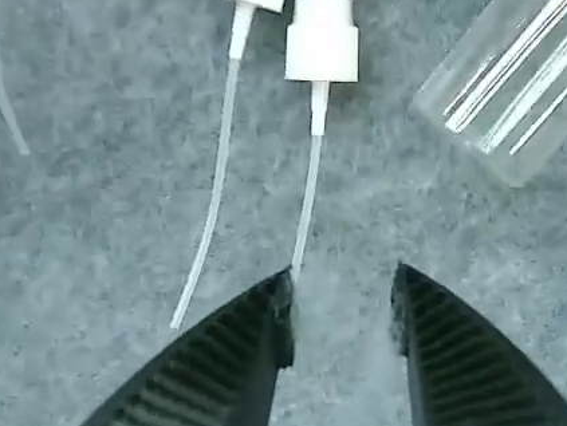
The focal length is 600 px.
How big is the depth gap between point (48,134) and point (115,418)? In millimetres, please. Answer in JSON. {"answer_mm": 133}
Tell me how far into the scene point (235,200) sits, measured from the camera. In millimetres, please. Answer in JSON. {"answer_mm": 218}
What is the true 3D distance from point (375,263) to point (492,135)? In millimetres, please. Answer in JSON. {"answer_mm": 60}
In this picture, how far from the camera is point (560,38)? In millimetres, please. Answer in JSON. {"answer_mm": 183}
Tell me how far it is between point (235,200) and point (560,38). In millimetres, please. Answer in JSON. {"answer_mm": 120}
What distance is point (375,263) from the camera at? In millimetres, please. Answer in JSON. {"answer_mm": 215}
